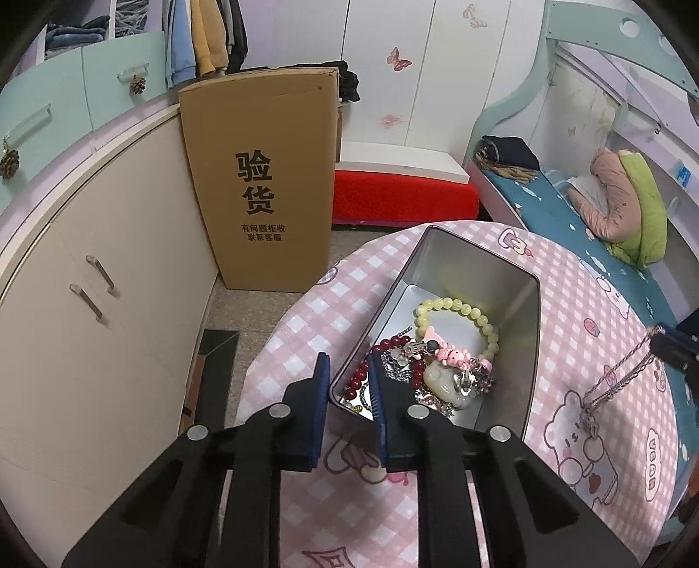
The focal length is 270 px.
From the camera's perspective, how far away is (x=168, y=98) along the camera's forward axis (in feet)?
1.80

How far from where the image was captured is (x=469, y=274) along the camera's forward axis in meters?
0.20

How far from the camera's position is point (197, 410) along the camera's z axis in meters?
0.75

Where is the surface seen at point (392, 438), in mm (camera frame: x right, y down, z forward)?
(12, 42, 69)

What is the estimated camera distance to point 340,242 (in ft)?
4.31

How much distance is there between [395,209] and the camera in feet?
4.08

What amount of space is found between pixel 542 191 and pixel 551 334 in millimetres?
1395

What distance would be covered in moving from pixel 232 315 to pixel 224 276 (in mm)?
167

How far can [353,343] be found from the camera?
19.6cm

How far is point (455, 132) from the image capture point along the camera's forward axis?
1.25 m

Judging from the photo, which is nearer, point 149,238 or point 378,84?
point 149,238

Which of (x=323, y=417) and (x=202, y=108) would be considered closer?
(x=323, y=417)

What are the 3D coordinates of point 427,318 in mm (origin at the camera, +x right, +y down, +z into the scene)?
(60, 20, 209)

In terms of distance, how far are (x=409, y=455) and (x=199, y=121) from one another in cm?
82.5

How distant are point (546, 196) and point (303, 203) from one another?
49.36 inches

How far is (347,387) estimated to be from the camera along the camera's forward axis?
0.17 metres

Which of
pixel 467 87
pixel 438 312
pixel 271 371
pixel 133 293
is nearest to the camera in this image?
pixel 271 371
